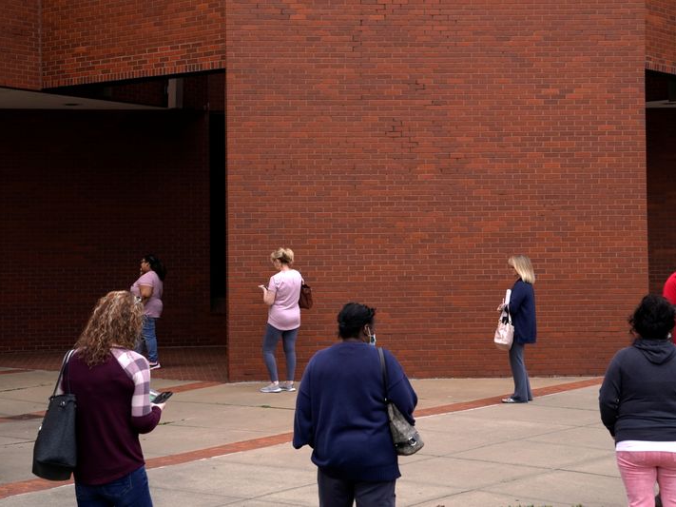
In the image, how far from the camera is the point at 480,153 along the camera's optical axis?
14.3m

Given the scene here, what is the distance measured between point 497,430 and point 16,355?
1058cm

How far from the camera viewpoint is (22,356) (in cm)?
1840

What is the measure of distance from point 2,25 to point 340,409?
1260cm

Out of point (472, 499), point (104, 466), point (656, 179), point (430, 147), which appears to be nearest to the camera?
point (104, 466)

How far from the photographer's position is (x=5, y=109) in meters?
19.0

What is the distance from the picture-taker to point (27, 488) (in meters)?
8.35

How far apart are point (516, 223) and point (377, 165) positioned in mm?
1958

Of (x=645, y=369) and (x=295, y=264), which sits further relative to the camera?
(x=295, y=264)

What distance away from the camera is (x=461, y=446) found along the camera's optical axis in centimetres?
979

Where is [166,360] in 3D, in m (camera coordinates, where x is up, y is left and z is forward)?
(-1.69, 2.69, 17.35)

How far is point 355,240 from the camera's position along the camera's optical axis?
14311mm

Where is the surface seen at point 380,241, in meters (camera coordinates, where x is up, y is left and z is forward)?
(0.16, -0.56, 14.33)

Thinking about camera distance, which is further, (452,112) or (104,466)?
(452,112)

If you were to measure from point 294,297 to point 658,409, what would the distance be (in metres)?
8.01

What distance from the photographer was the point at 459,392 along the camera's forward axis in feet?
43.3

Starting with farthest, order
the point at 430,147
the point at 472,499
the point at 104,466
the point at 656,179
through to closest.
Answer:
1. the point at 656,179
2. the point at 430,147
3. the point at 472,499
4. the point at 104,466

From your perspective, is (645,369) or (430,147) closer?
(645,369)

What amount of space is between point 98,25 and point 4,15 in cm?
146

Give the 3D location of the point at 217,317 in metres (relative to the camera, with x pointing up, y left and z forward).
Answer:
(-1.13, 2.15, 19.63)

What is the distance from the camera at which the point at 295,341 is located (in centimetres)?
1404

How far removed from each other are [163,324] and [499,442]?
10552mm

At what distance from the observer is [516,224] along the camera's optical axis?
47.1 ft
